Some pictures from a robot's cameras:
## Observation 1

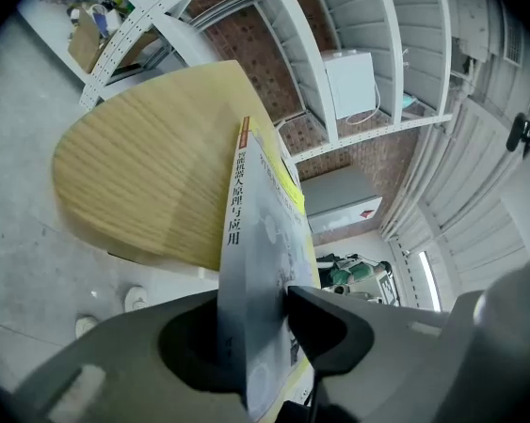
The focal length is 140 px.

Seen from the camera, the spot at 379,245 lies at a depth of 3.39 meters.
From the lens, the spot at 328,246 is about 4.08 meters away.
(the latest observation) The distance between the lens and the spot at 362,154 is 1.51 meters.
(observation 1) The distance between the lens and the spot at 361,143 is 1.38 meters.
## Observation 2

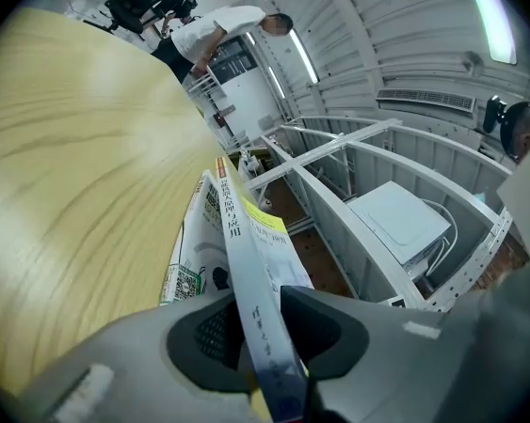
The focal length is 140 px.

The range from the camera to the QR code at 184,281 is 0.10 meters.
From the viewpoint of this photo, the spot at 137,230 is 0.09 meters away.
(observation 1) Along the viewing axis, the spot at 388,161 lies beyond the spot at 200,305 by 1.53 meters.
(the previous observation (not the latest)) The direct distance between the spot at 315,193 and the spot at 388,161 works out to 1.25 meters.
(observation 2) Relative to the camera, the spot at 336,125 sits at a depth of 1.45 meters.
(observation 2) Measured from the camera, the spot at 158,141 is 0.16 meters away.
